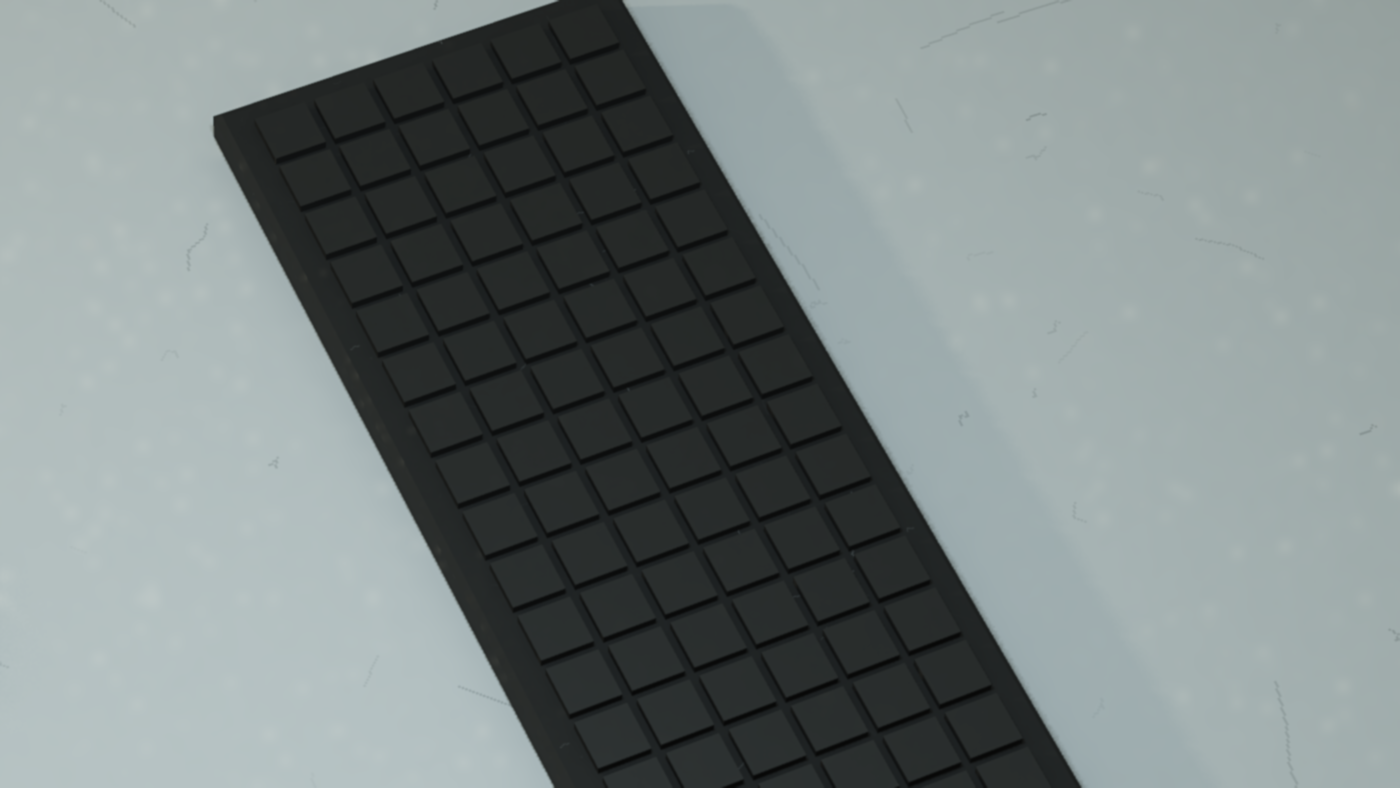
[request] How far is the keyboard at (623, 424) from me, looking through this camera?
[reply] Around 1.61m.
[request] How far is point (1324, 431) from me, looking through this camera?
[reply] Around 1.64m.
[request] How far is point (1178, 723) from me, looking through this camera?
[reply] Around 1.58m.
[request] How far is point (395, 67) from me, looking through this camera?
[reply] Around 1.68m.
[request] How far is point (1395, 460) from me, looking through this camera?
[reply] Around 1.63m.
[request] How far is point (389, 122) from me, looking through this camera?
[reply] Around 1.67m.
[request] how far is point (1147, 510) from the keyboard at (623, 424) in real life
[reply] Around 0.15m.
